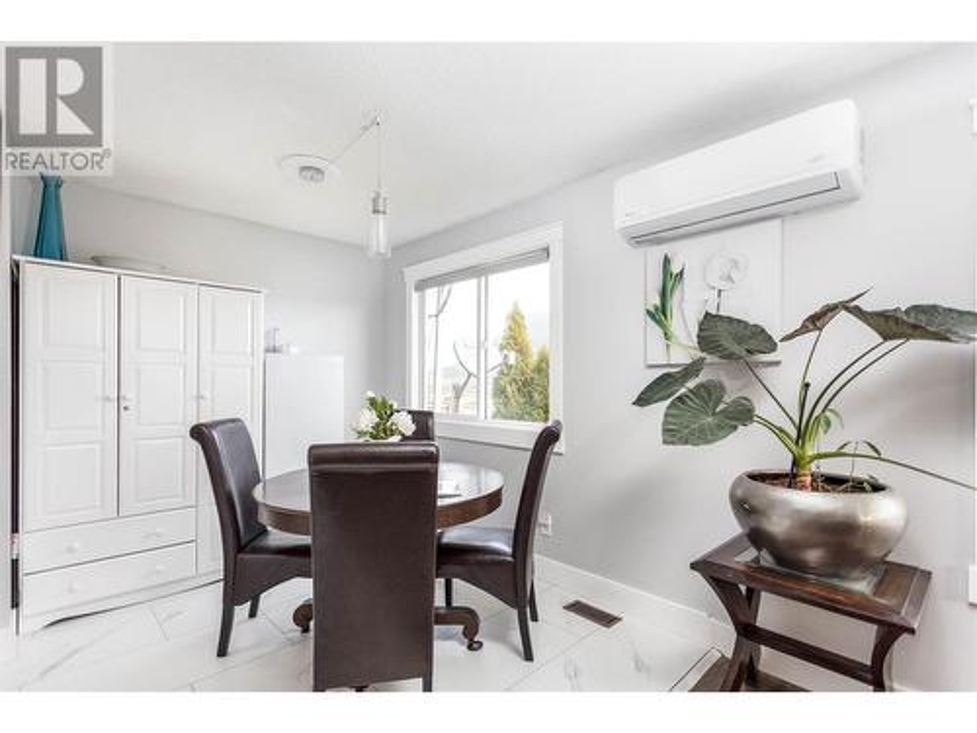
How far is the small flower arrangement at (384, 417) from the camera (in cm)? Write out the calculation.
Edge pixels: (354, 428), (415, 427)
Actual size ≈ 29.5 cm
Size in the image = sqrt((415 - 354)^2 + (428 - 427)^2) = 61 px
Focal length ≈ 460 px
Distance = focal length * actual size / size in the image = 460 * 29.5 / 61 = 222.5 cm
